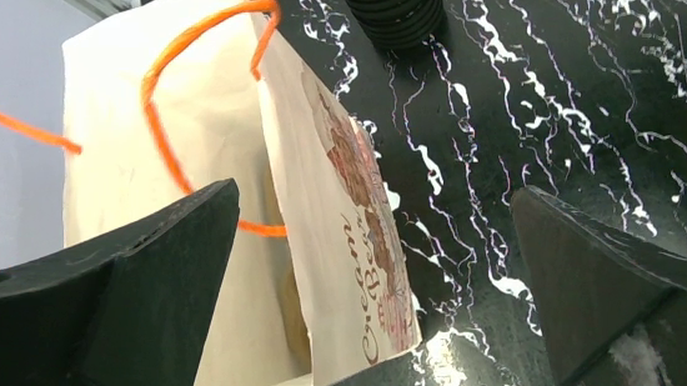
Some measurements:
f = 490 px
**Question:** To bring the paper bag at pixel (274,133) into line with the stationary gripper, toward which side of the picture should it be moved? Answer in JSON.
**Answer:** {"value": "right"}

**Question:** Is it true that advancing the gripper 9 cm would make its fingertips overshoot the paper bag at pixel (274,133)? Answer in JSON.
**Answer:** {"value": true}

